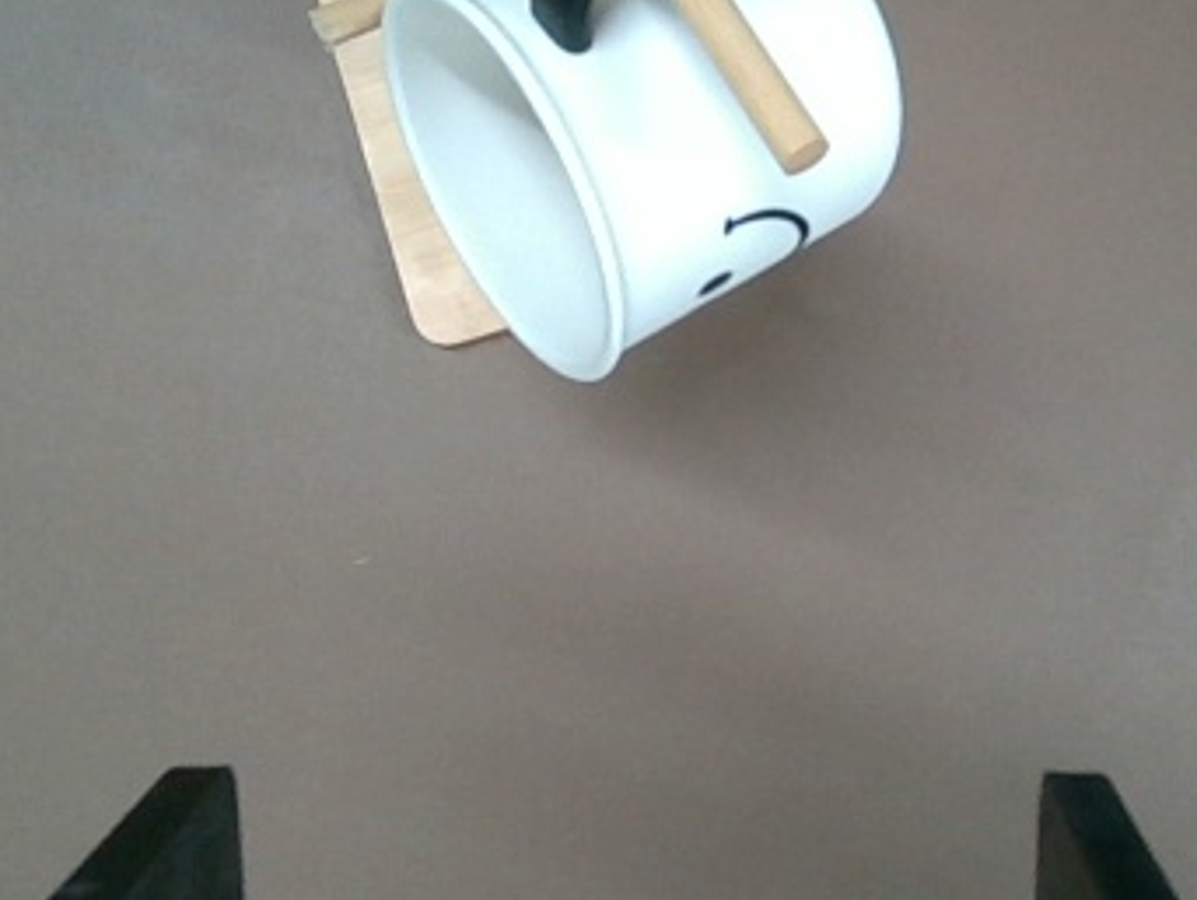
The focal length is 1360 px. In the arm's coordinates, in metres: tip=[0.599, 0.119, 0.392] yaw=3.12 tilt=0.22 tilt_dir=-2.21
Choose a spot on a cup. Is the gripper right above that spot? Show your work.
Cup: pixel (677, 145)
Going straight down, the gripper lands at: (583, 572)
Gap right in the picture ≈ 0.015 m
Gap up in the picture ≈ 0.109 m
Picture right, in the arm's axes = (cos(yaw), sin(yaw)) = (cos(3.12), sin(3.12)) = (-1.000, 0.022)
Picture up, in the arm's axes = (-sin(yaw), cos(yaw)) = (-0.022, -1.000)
Move = gap right · picture right + gap up · picture up = 0.015 · (-1.000, 0.022) + 0.109 · (-0.022, -1.000) = (-0.017, -0.109) m
New position = tip + move = (0.599, 0.119) + (-0.017, -0.109) = (0.582, 0.010) m
Length of the move = √((-0.017)² + (-0.109)²) = 0.110 m
Lined up (within 0.02 m)? 0.110 ≥ 0.02, so no
